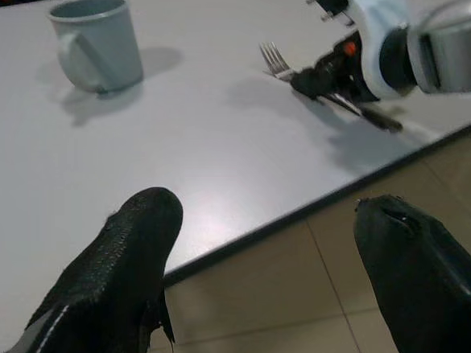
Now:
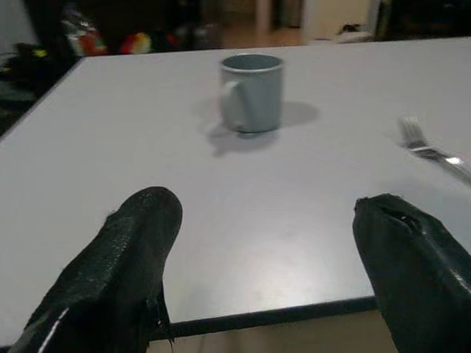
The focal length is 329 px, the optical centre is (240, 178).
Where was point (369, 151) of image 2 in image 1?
[239, 85]
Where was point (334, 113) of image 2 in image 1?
[199, 52]
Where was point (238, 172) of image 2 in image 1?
[105, 137]
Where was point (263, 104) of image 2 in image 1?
[116, 55]
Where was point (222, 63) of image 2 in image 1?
[50, 13]
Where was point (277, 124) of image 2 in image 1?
[140, 75]
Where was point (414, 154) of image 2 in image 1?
[280, 79]
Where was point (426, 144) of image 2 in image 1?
[289, 67]
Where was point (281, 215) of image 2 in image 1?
[159, 172]
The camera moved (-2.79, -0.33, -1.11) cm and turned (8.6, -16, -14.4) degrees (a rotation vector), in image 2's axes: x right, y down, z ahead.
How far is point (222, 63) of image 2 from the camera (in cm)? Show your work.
Same point in image 1: (50, 13)
Lens distortion: small
Corrected for the turn = (50, 13) rotated by (-8.6, 16, 14.4) degrees = (198, 58)
Disparity in x = 198 - 222 = -24 px
Pixels from centre = 198 - 240 = -42 px
Depth = (focal length * move right - pixels from centre * move ahead) / disparity = (329 * (-2.79) - (-42) * (-1.11)) / (-24) = (-917.91 - 46.62) / (-24) = -964.53 / (-24) = 40.2 cm
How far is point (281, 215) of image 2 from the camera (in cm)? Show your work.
Same point in image 1: (159, 172)
Lens distortion: small
Corrected for the turn = (159, 172) rotated by (-8.6, 16, 14.4) degrees = (249, 213)
Disparity in x = 249 - 281 = -32 px
Pixels from centre = 249 - 240 = 9 px
Depth = (focal length * move right - pixels from centre * move ahead) / disparity = (329 * (-2.79) - 9 * (-1.11)) / (-32) = (-917.91 - (-9.99)) / (-32) = -907.92 / (-32) = 28.4 cm
